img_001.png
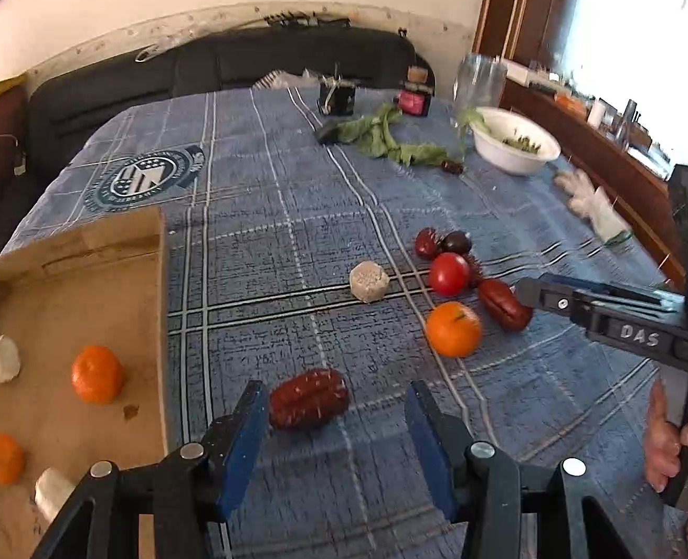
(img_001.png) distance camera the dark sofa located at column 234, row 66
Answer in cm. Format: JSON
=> {"result_cm": 99.1}
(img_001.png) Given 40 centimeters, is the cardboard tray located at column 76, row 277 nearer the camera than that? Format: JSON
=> {"result": true}
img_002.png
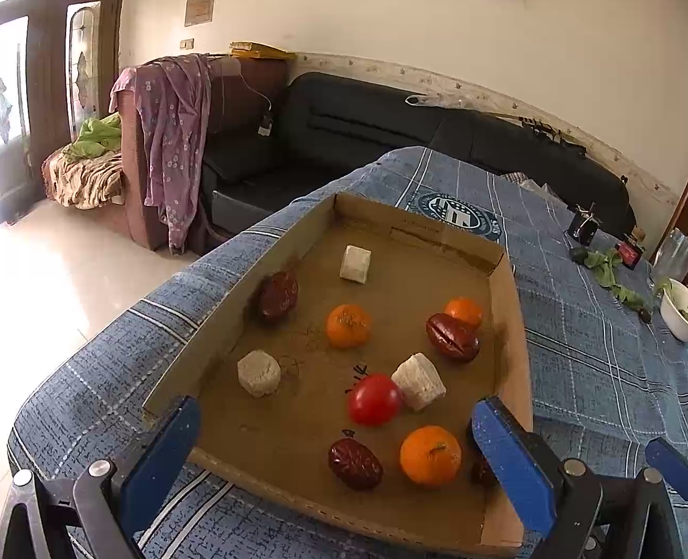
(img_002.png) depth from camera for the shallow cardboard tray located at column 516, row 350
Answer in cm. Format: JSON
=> {"result_cm": 22.1}
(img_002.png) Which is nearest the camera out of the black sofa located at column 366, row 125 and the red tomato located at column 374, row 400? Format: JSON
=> {"result": "red tomato"}
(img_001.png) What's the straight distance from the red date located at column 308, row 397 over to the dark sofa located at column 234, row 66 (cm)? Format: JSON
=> {"result_cm": 128.2}
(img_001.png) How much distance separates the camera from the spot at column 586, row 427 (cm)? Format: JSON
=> {"result_cm": 16.1}
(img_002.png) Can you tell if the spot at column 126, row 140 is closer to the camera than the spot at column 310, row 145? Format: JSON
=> {"result": true}
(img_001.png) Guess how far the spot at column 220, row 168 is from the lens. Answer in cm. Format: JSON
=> {"result_cm": 32.7}
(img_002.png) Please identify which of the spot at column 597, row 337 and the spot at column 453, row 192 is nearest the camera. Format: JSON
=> {"result": "spot at column 597, row 337"}
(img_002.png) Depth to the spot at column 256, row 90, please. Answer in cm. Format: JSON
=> {"result_cm": 141.5}
